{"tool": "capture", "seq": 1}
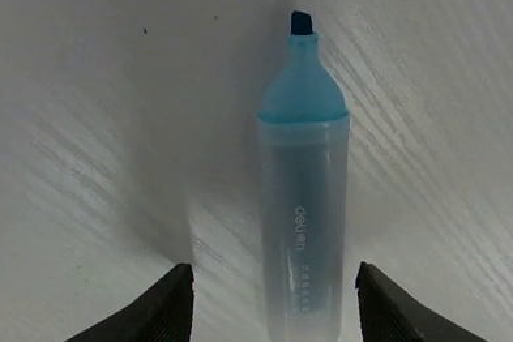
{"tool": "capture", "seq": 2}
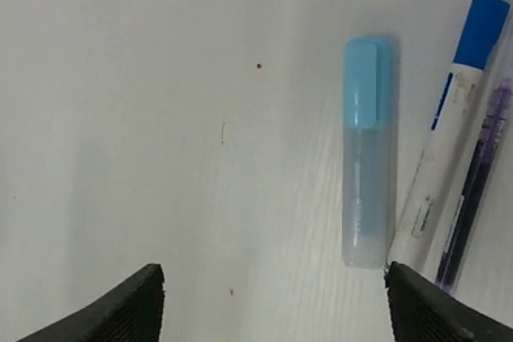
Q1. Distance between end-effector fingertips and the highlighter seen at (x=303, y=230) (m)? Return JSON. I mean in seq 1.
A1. {"estimate_m": 0.017}

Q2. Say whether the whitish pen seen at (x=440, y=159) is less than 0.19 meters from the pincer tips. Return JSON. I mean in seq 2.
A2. {"estimate": true}

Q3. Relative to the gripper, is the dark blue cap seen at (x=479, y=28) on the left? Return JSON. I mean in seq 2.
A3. {"estimate": false}

